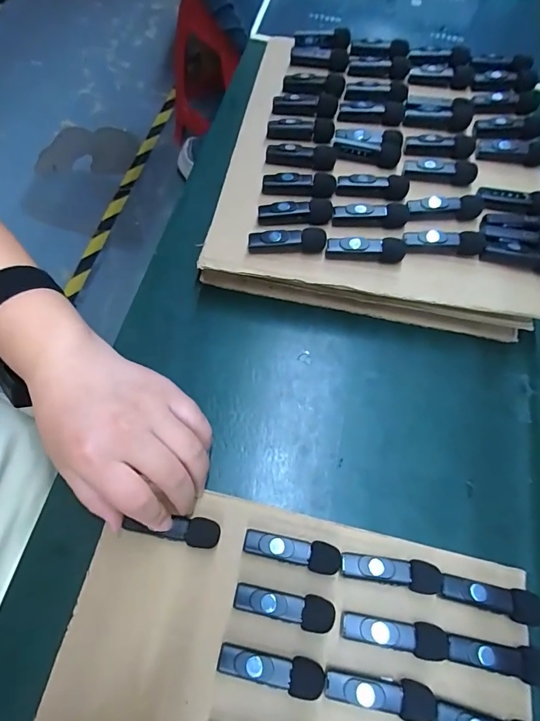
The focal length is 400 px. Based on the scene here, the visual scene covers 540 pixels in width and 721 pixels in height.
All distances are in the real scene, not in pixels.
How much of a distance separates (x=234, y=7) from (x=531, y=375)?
0.99 meters

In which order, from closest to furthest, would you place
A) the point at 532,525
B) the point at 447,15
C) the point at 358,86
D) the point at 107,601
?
the point at 107,601 → the point at 532,525 → the point at 358,86 → the point at 447,15

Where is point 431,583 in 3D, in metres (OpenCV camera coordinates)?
(0.107, 0.147, 0.262)

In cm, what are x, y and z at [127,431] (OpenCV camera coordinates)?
(-8.6, 4.3, 24.1)

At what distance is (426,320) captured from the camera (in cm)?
35.3

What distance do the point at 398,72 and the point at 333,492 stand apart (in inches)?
16.81

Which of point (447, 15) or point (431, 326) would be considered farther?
point (447, 15)

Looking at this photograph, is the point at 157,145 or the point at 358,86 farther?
the point at 157,145

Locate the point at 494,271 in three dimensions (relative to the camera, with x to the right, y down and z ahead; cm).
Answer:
(18.8, -7.4, 33.1)

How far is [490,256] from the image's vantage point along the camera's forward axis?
328 mm

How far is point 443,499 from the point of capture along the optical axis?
0.983 feet

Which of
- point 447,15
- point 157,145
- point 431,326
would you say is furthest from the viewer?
point 157,145

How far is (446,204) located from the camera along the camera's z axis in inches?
13.40

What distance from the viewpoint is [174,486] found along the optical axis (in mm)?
247

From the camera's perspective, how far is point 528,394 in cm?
33.3

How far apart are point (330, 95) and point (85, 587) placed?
48.4cm

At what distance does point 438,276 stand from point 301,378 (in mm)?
142

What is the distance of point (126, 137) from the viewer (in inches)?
55.48

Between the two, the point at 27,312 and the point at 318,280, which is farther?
the point at 318,280

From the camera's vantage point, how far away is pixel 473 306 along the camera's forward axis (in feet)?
1.04

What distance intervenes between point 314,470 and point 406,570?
90 millimetres

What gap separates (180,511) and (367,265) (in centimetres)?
24.1

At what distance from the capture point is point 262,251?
33.6 cm
